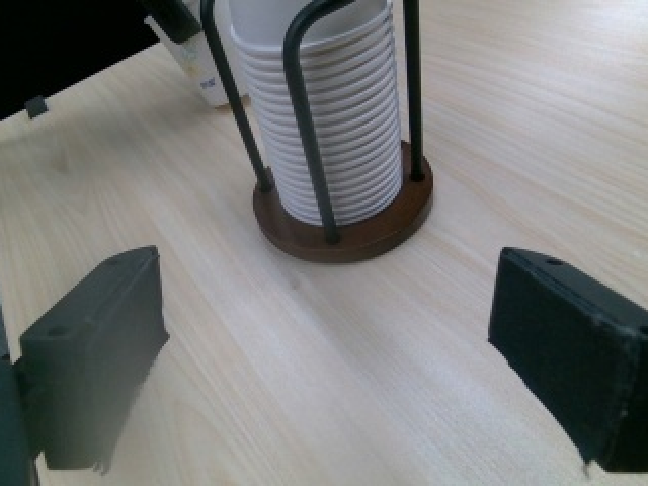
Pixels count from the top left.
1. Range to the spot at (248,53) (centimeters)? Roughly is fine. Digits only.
18
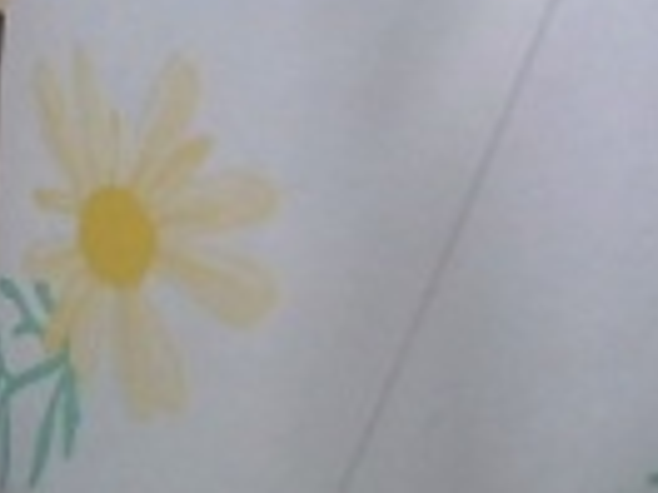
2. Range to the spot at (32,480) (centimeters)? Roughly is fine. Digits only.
6
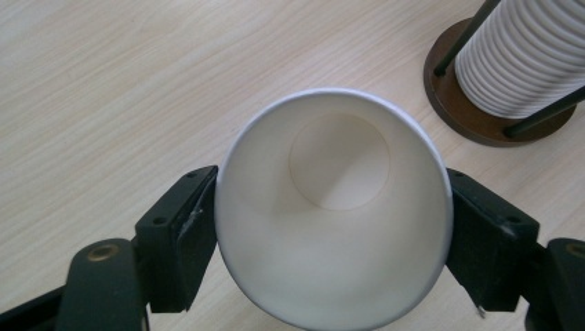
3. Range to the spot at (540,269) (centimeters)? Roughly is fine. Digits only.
6
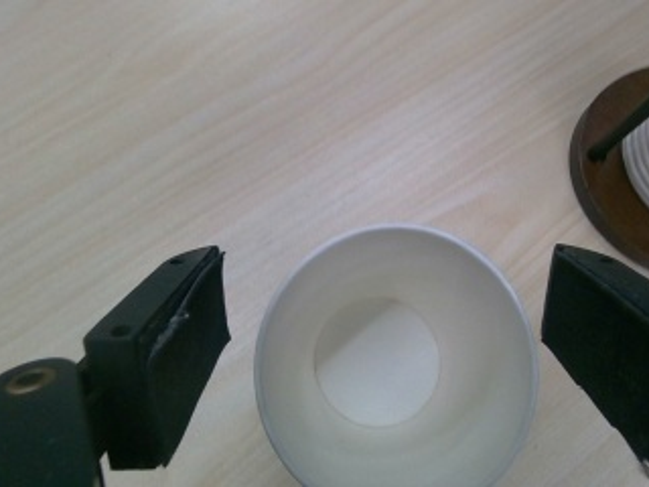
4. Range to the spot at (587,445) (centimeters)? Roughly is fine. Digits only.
18
